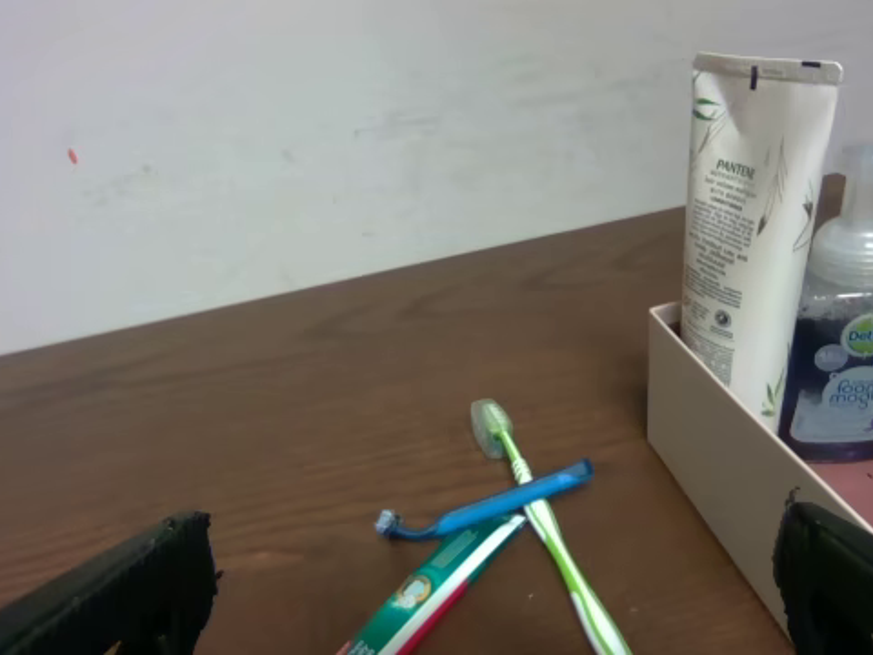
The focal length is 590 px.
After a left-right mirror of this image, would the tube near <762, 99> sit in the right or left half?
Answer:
left
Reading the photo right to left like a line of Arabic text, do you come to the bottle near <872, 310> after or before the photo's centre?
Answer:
before
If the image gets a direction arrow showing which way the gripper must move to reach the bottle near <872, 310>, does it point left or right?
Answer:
right
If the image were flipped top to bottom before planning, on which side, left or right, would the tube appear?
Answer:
right
